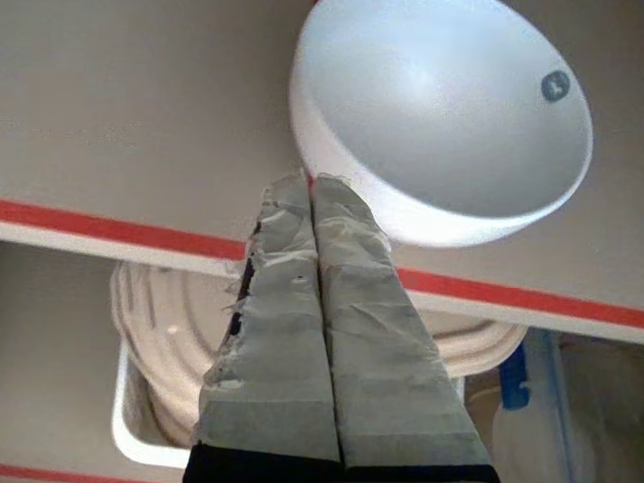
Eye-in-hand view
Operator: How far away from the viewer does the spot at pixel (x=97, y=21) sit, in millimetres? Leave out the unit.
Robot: 257
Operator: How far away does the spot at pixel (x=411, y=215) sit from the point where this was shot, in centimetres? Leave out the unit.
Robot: 19.8
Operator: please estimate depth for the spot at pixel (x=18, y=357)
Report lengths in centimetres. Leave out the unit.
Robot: 56.2
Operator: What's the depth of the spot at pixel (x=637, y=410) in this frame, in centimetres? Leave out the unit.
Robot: 52.3
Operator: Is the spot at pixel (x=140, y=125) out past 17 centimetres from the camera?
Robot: yes
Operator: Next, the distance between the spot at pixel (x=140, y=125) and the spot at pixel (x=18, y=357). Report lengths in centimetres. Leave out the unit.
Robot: 42.8
